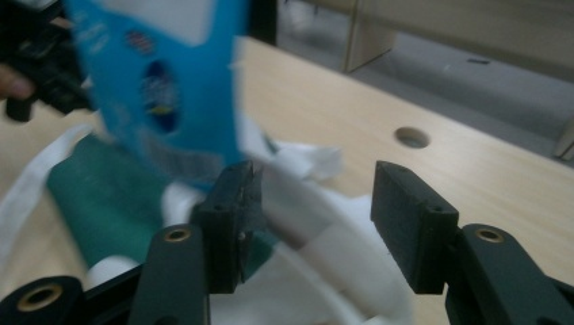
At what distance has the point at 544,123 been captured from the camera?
1612 millimetres

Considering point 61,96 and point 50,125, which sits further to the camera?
point 50,125

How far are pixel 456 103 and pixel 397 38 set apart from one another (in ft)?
2.945

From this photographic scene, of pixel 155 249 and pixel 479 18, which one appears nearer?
pixel 155 249

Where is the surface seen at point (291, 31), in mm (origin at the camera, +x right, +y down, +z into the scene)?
(44, -1087, 2448)

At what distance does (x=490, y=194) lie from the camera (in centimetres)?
34.8

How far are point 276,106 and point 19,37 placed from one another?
31.1cm

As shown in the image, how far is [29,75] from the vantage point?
29.5 centimetres

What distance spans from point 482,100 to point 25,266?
6.926 feet

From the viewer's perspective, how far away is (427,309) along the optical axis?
252 millimetres

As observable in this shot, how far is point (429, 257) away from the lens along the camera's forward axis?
2.86 inches

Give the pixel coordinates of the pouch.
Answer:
[168,87]

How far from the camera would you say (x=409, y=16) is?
5.176 feet

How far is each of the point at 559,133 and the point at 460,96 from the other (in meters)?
0.515

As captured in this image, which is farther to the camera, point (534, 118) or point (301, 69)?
point (534, 118)

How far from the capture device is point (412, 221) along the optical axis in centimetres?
7.6

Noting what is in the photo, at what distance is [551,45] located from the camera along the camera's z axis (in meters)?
1.244

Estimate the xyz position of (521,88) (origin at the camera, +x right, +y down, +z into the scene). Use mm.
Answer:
(1502, -469, 1863)
